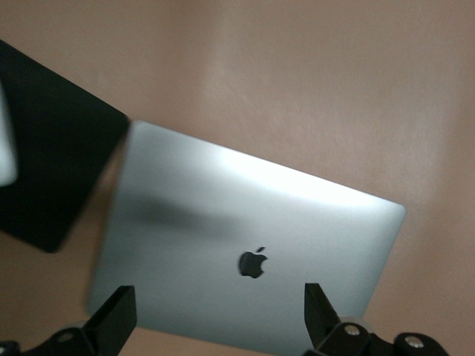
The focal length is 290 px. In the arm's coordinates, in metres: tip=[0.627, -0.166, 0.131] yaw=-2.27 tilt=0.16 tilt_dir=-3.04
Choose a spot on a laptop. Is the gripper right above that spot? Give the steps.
Laptop: pixel (220, 233)
Where the gripper would land: (214, 216)
Offset right in the picture ≈ 0.004 m
Offset up in the picture ≈ -0.019 m
Picture right, in the arm's axes = (cos(yaw), sin(yaw)) = (cos(-2.27), sin(-2.27)) = (-0.644, -0.765)
Picture up, in the arm's axes = (-sin(yaw), cos(yaw)) = (0.765, -0.644)
Move = offset right × picture right + offset up × picture up = 0.004 × (-0.644, -0.765) + (-0.019) × (0.765, -0.644) = (-0.017, 0.009) m
New position = tip + move = (0.627, -0.166) + (-0.017, 0.009) = (0.610, -0.157) m
Distance to move = √((-0.017)² + 0.009²) = 0.019 m
Lined up (within 0.02 m)? 0.019 < 0.02, so yes
